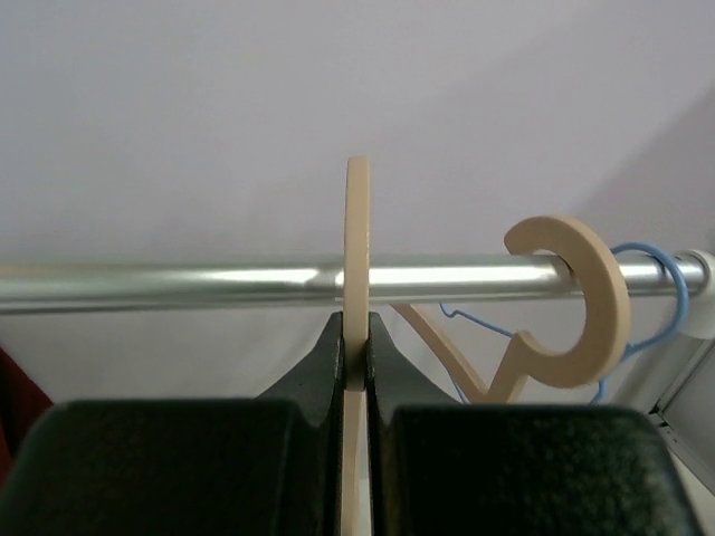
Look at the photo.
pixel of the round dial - Not visible.
